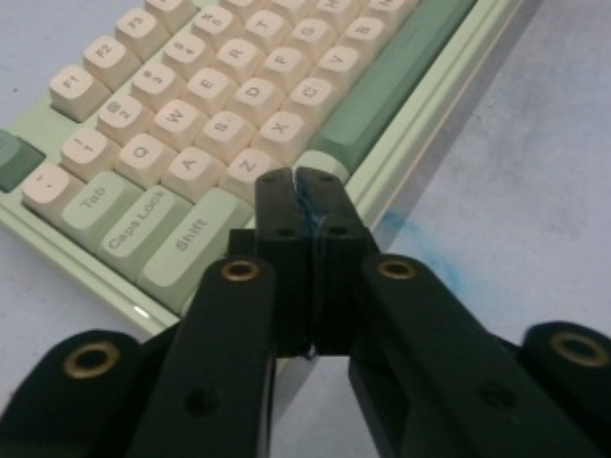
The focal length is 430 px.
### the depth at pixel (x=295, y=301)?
0.087 meters

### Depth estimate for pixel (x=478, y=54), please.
0.181 meters

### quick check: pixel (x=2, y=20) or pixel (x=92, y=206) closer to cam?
pixel (x=92, y=206)

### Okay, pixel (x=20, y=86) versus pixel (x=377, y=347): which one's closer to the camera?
pixel (x=377, y=347)

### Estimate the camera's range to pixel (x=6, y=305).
0.159 meters

